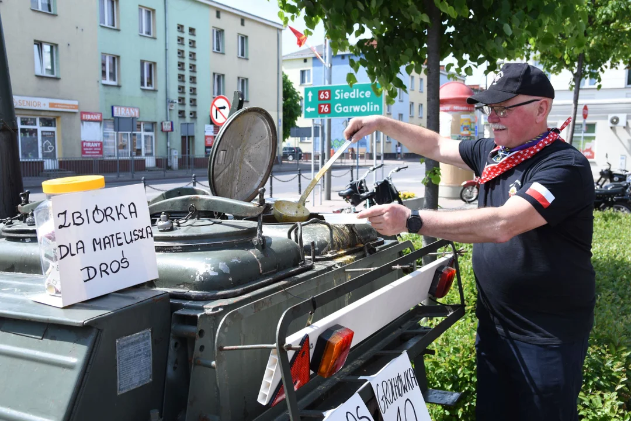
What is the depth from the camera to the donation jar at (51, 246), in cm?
190.3
